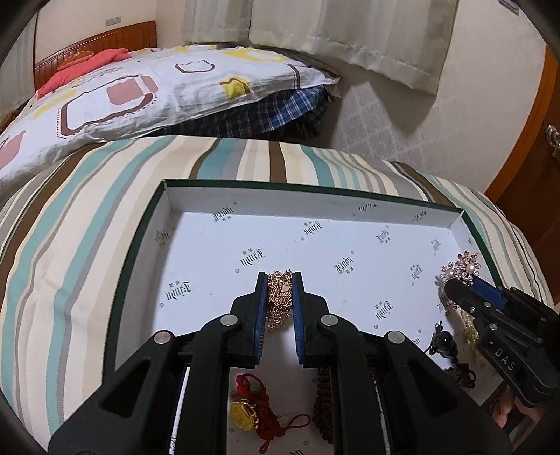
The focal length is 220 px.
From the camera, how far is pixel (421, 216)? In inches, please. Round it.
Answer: 8 in
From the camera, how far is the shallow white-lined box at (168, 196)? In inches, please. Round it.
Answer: 6 in
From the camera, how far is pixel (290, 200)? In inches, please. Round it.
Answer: 7 in
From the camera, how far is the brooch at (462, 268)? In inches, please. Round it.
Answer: 6 in
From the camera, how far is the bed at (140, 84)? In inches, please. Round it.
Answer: 15 in
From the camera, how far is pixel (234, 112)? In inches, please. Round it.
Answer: 21 in
